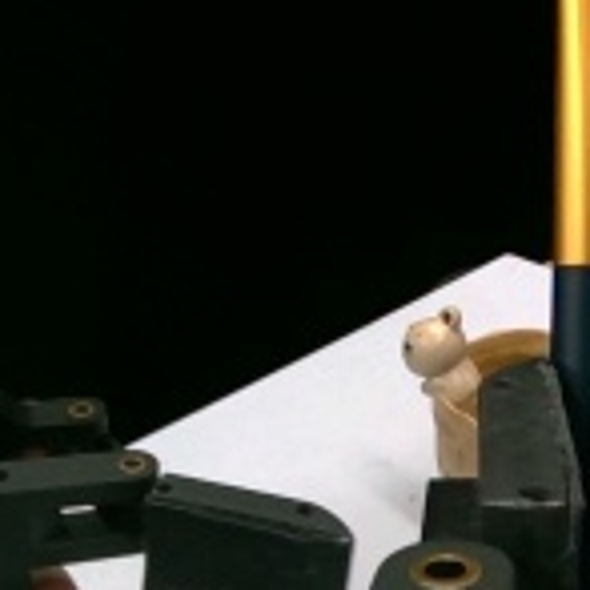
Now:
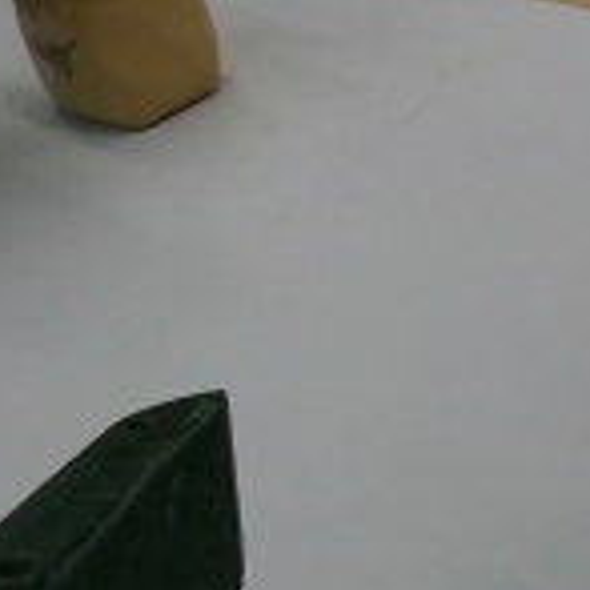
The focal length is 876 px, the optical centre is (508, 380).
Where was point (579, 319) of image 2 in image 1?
out of view
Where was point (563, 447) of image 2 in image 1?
out of view
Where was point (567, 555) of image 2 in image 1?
out of view
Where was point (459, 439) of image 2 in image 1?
out of view
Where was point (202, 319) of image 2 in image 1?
out of view
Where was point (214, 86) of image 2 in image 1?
out of view
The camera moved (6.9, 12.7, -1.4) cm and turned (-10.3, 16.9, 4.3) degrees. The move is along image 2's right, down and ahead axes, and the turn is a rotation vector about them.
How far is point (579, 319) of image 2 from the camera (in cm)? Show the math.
Same point in image 1: out of view, so can't triangulate
Estimated depth ~ 26.8 cm
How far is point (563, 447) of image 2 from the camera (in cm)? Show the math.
Same point in image 1: out of view, so can't triangulate
Estimated depth ~ 23.1 cm
